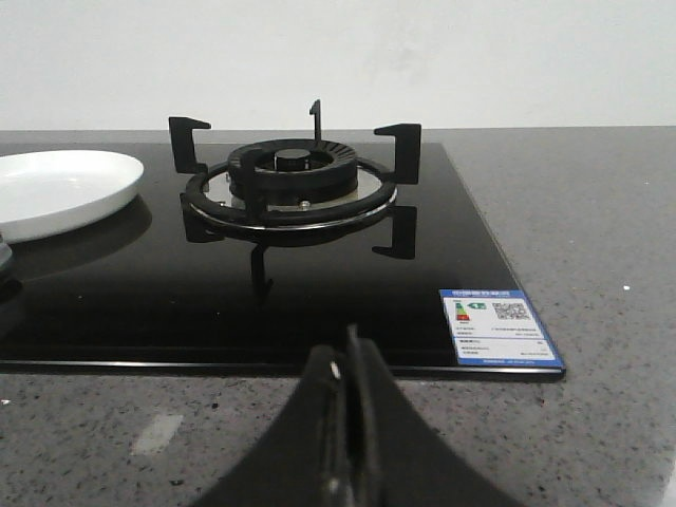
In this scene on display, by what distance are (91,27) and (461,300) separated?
24.14 inches

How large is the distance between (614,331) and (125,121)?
652 millimetres

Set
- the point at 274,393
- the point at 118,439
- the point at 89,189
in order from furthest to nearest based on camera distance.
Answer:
the point at 89,189 > the point at 274,393 > the point at 118,439

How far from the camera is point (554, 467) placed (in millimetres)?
193

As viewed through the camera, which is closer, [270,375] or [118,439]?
[118,439]

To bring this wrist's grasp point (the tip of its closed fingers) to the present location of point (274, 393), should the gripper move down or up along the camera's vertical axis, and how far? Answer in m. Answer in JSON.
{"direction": "down", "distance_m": 0.035}

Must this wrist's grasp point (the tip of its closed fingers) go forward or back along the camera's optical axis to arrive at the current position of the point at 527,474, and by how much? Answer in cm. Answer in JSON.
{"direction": "forward", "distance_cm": 7.3}

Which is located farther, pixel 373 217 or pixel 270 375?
pixel 373 217

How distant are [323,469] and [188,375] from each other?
0.188 metres

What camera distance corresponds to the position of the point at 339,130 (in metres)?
0.697

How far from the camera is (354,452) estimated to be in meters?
0.094

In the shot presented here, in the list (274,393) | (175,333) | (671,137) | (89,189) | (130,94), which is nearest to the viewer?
(274,393)

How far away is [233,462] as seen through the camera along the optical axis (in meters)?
0.197

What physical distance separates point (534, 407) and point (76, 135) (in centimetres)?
66.2

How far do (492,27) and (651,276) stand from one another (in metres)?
0.436

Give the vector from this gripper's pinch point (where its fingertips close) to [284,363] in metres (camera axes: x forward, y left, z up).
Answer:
(0.125, 0.026, -0.025)

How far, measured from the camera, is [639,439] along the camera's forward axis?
0.670ft

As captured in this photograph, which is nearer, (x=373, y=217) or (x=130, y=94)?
(x=373, y=217)

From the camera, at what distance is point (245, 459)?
0.072 metres

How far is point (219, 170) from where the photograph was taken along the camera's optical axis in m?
0.481

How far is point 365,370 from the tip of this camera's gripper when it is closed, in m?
0.020

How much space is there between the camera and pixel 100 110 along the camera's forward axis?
0.709m

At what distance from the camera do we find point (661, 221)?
403 mm

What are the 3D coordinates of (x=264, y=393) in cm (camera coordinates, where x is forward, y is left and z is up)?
(23.1, 3.1, -6.7)

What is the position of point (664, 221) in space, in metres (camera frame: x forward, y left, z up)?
(0.402, -0.253, 0.015)

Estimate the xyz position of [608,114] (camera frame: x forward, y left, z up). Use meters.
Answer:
(0.698, -0.365, 0.168)
